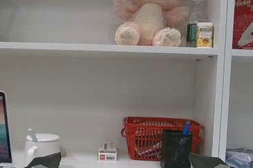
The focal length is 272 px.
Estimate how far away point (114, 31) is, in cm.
98.1
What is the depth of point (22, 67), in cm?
100.5
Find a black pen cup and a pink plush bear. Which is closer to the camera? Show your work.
Black pen cup: pixel (175, 151), depth ~ 72.5 cm
Pink plush bear: pixel (149, 12), depth ~ 85.1 cm
Comparison: 72.5 < 85.1
Answer: black pen cup
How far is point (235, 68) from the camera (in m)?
0.965
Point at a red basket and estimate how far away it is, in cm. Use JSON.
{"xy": [154, 135], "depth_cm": 82.0}
